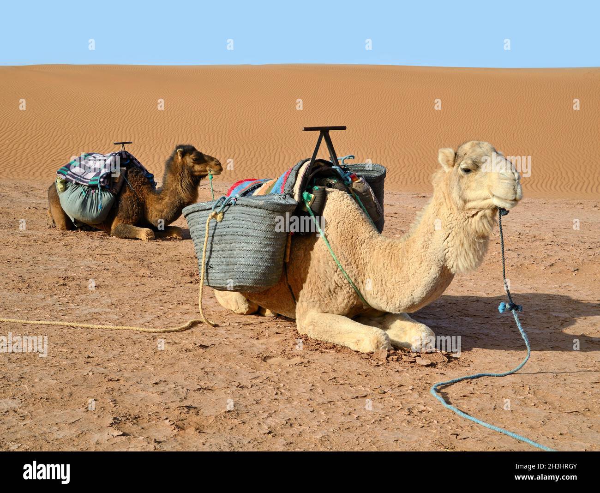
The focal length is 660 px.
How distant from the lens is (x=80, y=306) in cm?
634

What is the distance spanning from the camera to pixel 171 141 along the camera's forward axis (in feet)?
105

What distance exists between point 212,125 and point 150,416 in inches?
1275

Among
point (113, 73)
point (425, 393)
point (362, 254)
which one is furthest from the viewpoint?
point (113, 73)

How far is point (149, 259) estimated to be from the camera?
867cm

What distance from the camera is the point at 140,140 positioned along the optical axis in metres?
31.5

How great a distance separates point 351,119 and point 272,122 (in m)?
4.56

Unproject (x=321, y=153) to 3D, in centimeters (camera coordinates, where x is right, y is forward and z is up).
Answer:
(100, 3014, 423)

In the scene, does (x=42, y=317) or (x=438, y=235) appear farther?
(x=42, y=317)

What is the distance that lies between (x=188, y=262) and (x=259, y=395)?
462 centimetres

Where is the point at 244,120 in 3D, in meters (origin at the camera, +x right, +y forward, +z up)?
(-3.06, 36.75, 6.98)

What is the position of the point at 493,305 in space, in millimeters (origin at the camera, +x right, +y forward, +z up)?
(1989, 6820, -611)

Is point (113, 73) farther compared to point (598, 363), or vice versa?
point (113, 73)

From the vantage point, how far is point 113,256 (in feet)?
28.7

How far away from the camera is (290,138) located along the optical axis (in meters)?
33.1

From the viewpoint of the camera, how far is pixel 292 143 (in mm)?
32062

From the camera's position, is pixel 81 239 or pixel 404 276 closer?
pixel 404 276

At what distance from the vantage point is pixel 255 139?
32688mm

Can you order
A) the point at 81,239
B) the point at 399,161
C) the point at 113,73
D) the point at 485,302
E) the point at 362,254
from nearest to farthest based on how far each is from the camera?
the point at 362,254 < the point at 485,302 < the point at 81,239 < the point at 399,161 < the point at 113,73

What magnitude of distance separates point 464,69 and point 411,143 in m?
29.6

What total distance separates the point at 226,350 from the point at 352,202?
5.10 feet

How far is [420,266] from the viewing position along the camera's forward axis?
15.4ft
